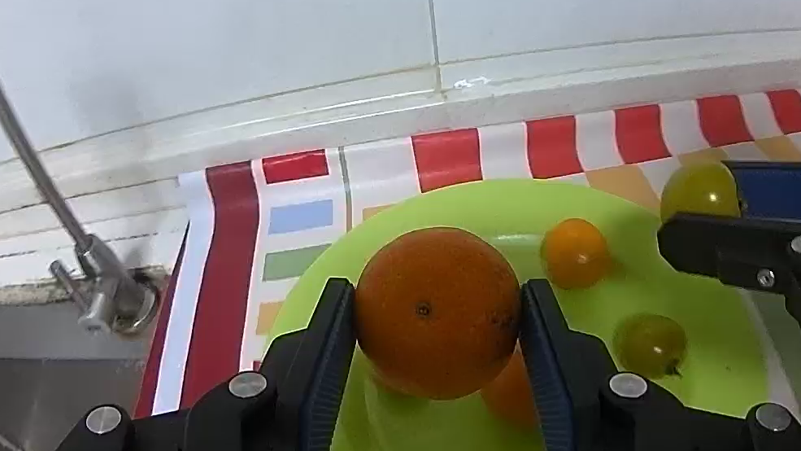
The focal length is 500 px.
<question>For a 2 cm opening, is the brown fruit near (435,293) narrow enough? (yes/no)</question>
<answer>No</answer>
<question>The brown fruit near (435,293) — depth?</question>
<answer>10.3 cm</answer>
